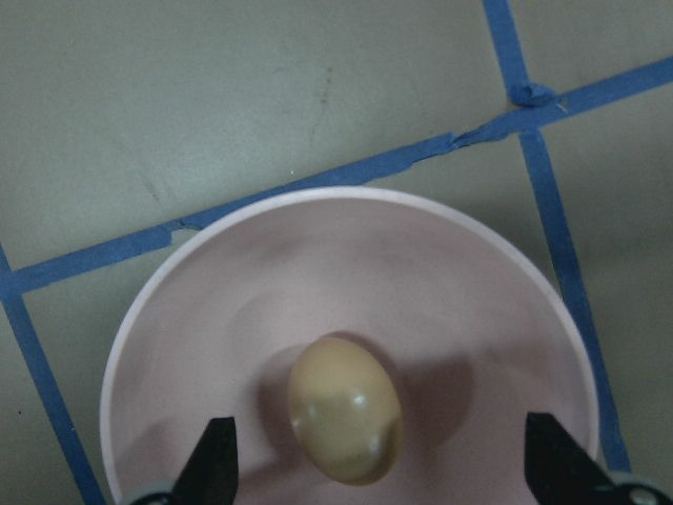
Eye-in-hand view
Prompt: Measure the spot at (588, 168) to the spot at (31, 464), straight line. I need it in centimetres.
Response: 28.1

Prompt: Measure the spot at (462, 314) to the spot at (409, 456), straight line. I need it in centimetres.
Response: 6.6

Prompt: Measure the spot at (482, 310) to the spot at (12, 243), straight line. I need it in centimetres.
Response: 20.0

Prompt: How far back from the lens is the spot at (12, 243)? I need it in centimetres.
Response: 21.2

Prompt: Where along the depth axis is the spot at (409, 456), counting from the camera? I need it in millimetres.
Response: 206

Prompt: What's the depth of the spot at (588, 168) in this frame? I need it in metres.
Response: 0.200

